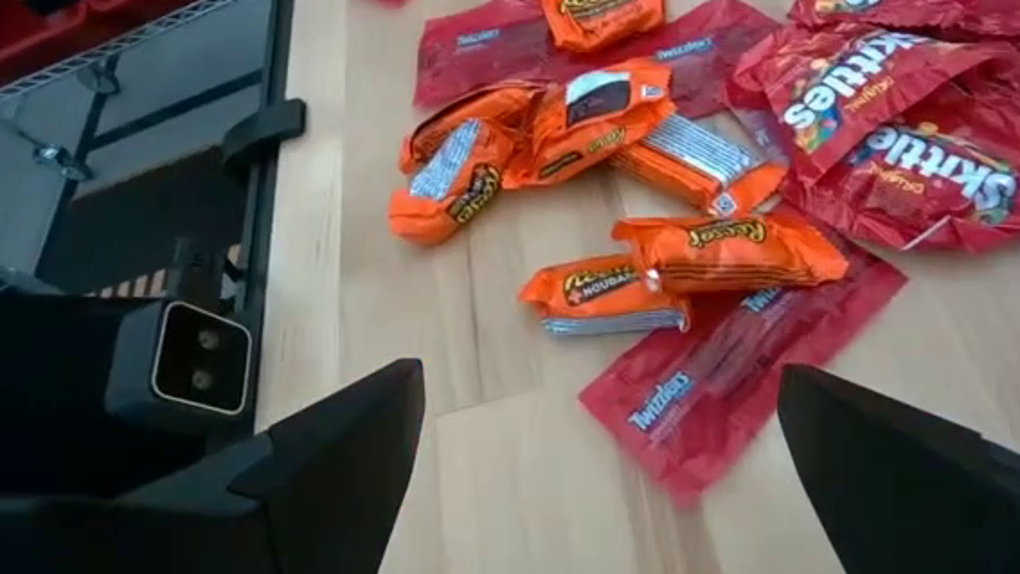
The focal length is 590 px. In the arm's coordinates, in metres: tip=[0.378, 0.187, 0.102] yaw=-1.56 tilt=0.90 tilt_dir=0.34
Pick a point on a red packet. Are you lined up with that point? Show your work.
Red packet: pixel (680, 400)
Going straight down, the gripper lands at: (696, 464)
Gap right in the picture ≈ -0.003 m
Gap up in the picture ≈ 0.021 m
Picture right, in the arm's axes = (cos(yaw), sin(yaw)) = (cos(-1.56), sin(-1.56)) = (0.011, -1.000)
Picture up, in the arm's axes = (-sin(yaw), cos(yaw)) = (1.000, 0.011)
Move = gap right × picture right + gap up × picture up = -0.003 × (0.011, -1.000) + 0.021 × (1.000, 0.011) = (0.021, 0.003) m
Goal = tip + move = (0.378, 0.187) + (0.021, 0.003) = (0.399, 0.190) m
Length of the move = √(0.021² + 0.003²) = 0.021 m
Lined up (within 0.02 m)? 0.021 ≥ 0.02, so no
